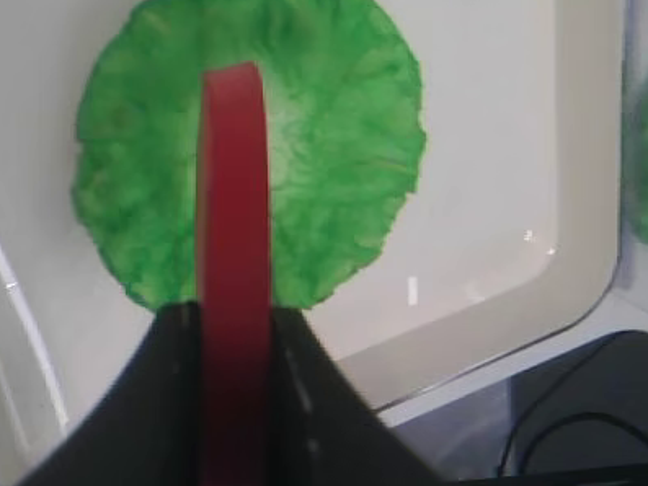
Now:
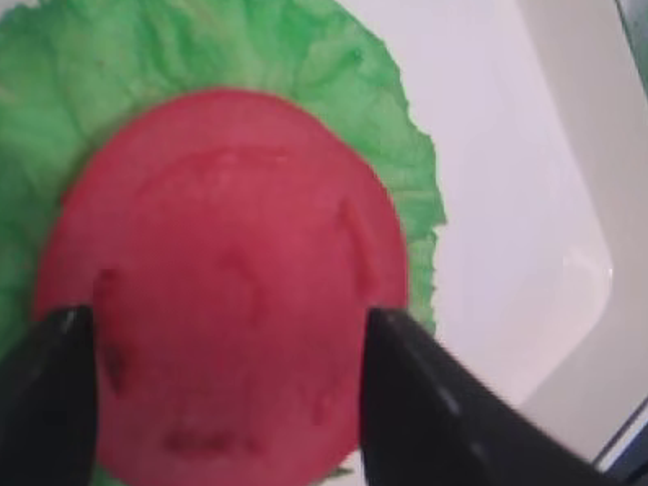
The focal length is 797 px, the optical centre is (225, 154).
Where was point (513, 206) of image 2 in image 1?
[491, 184]
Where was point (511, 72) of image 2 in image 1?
[529, 89]
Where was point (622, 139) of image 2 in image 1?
[593, 165]
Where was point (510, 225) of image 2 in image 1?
[483, 196]
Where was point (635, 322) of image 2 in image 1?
[550, 292]
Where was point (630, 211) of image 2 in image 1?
[580, 216]
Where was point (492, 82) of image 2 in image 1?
[510, 92]
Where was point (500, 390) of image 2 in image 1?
[429, 302]
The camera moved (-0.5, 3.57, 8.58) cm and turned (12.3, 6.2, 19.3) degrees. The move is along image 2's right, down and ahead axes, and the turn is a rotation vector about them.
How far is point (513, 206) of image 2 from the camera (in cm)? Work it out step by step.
Match in image 1: (491, 184)
Lens distortion: small
Without the rotation = (491, 184) rotated by (-12.3, -6.2, -19.3) degrees = (427, 277)
Disparity in x = 427 - 513 = -86 px
Pixels from centre = 427 - 225 = 202 px
Depth = (focal length * move right - pixels from centre * move ahead) / disparity = (797 * (-0.5) - 202 * 8.58) / (-86) = (-398.5 - 1733.16) / (-86) = -2131.66 / (-86) = 24.8 cm
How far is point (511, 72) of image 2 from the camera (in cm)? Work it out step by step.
Match in image 1: (529, 89)
Lens distortion: small
Without the rotation = (529, 89) rotated by (-12.3, -6.2, -19.3) degrees = (425, 178)
Disparity in y = 178 - 72 = 106 px
Pixels from centre = 178 - 154 = 24 px
Depth = (focal length * move down - pixels from centre * move ahead) / disparity = (797 * 3.57 - 24 * 8.58) / 106 = (2845.29 - 205.92) / 106 = 2639.37 / 106 = 24.9 cm
